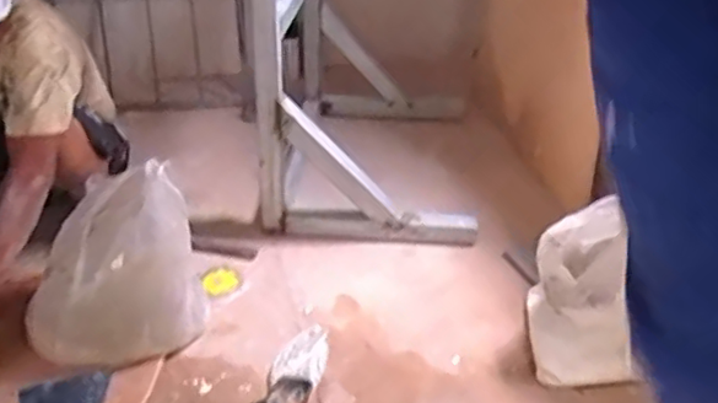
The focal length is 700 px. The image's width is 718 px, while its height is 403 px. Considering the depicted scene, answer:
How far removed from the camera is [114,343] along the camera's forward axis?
4.105 feet

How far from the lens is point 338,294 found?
59.41 inches

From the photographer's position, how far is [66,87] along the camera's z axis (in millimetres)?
1306

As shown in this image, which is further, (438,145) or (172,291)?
(438,145)

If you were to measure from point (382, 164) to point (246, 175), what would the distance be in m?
0.393

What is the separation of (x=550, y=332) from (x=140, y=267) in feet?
2.440

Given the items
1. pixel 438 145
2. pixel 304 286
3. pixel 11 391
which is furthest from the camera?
pixel 438 145

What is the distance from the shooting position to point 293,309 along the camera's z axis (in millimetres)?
1465

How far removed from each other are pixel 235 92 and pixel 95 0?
513 millimetres

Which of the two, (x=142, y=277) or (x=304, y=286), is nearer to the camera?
(x=142, y=277)

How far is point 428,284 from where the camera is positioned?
153.7 centimetres

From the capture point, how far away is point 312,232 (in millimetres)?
1690

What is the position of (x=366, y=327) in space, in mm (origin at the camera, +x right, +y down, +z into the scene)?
(16, 250, 1419)

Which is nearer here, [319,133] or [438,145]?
[319,133]

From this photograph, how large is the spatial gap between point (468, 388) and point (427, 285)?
30.4 cm

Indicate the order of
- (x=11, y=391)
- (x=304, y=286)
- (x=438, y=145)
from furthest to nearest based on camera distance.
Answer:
(x=438, y=145) → (x=304, y=286) → (x=11, y=391)

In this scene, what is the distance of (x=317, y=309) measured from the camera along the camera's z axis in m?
1.458

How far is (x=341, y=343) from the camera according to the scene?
1.364 meters

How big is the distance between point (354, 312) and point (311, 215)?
1.028 ft

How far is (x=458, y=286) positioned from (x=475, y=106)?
780 millimetres

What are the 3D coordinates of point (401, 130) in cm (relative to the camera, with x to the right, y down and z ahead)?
(13.3, -21.8, 214.7)

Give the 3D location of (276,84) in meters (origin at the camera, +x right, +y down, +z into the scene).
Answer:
(-0.172, -0.247, 1.472)

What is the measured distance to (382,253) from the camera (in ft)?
5.393
